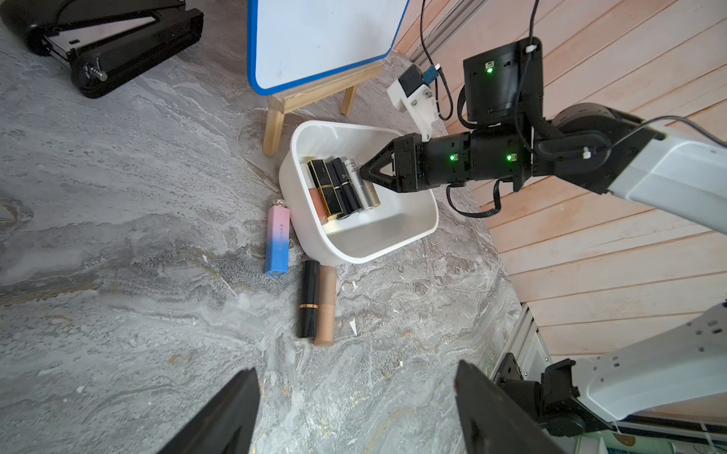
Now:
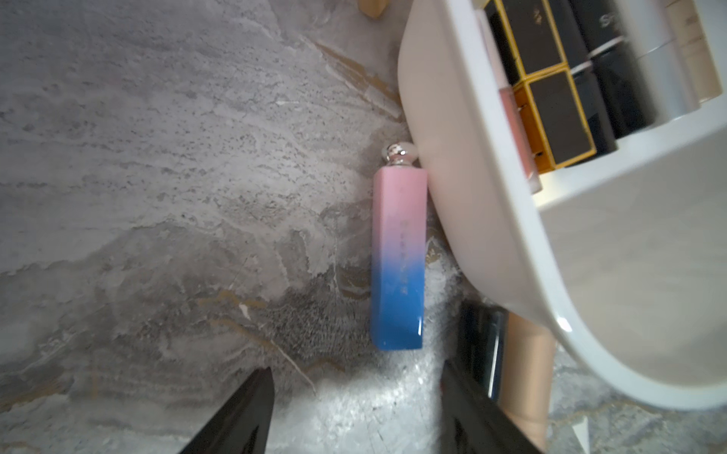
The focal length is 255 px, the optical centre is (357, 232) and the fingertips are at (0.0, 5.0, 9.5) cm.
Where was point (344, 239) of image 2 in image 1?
[253, 234]
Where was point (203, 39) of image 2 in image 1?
[195, 146]
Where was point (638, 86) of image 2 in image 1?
[356, 196]
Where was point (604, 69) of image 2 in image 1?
[345, 189]
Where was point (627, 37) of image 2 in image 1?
[351, 182]
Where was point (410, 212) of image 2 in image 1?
[284, 222]
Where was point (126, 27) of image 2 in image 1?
[159, 133]
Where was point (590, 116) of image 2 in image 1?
[341, 202]
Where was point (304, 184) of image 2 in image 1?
[237, 209]
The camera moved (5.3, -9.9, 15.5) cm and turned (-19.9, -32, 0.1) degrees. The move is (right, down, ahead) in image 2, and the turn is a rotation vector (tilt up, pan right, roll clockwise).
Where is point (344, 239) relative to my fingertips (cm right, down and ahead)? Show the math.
Match in image 1: (253, 234)
Lens distortion: small
Without the rotation = (253, 234) rotated by (19.9, 32, -0.1) degrees = (401, 142)
Parallax in y = 142 - 239 = -97 px
Pixels from centre = 142 - 232 = -90 px
Depth = (focal length * move down - pixels from centre * move ahead) / parallax = (255 * (-9.9) - (-90) * 15.5) / (-97) = (-2524.5 - (-1395)) / (-97) = -1129.5 / (-97) = 11.6 cm
Right of the camera = (x - centre x) * depth / focal length = (344 - 357) * 11.6 / 255 = -0.6 cm
Down from the camera = (y - centre y) * depth / focal length = (239 - 232) * 11.6 / 255 = 0.3 cm
Offset = (right, down, depth) - fingertips = (-0.6, 0.3, 11.6) - (0.0, 5.0, 9.5) = (-0.6, -4.7, 2.1) cm
Is that point where the fingertips would close? no
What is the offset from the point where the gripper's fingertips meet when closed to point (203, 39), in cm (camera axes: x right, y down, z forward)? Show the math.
Match in image 1: (195, 146)
Lens distortion: small
Without the rotation = (195, 146) rotated by (19.9, 32, -0.1) degrees = (344, 56)
Parallax in x = 344 - 203 = 141 px
Pixels from centre = 344 - 357 = -13 px
Depth = (focal length * move right - pixels from centre * move ahead) / parallax = (255 * 5.3 - (-13) * 15.5) / 141 = (1351.5 - (-201.5)) / 141 = 1553 / 141 = 11.0 cm
Right of the camera: about -6.6 cm
Down from the camera: about -7.8 cm
Offset = (right, down, depth) - fingertips = (-6.6, -7.8, 11.0) - (0.0, 5.0, 9.5) = (-6.6, -12.8, 1.5) cm
Is that point where the fingertips would close? no
